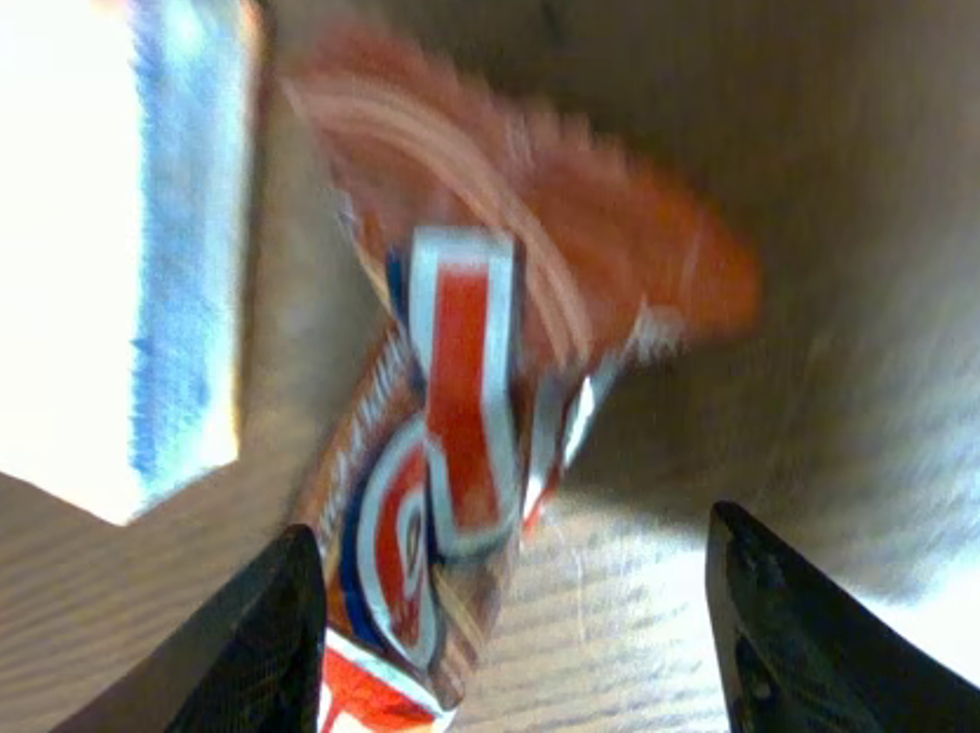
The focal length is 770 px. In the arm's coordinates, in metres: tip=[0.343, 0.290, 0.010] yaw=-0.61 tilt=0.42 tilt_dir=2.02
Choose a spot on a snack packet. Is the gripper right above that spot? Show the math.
Snack packet: pixel (558, 266)
Spot straight below the gripper: (542, 517)
Offset right in the image ≈ 0.008 m
Offset up in the image ≈ 0.041 m
Image right, in the arm's axes = (cos(yaw), sin(yaw)) = (cos(-0.61), sin(-0.61)) = (0.820, -0.573)
Image up, in the arm's axes = (-sin(yaw), cos(yaw)) = (0.573, 0.820)
Move = offset right · image right + offset up · image up = 0.008 · (0.820, -0.573) + 0.041 · (0.573, 0.820) = (0.030, 0.029) m
Goal = tip + move = (0.343, 0.290) + (0.030, 0.029) = (0.373, 0.319) m
Distance to move = √(0.030² + 0.029²) = 0.042 m
Lined up (within 0.02 m)? 0.042 ≥ 0.02, so no
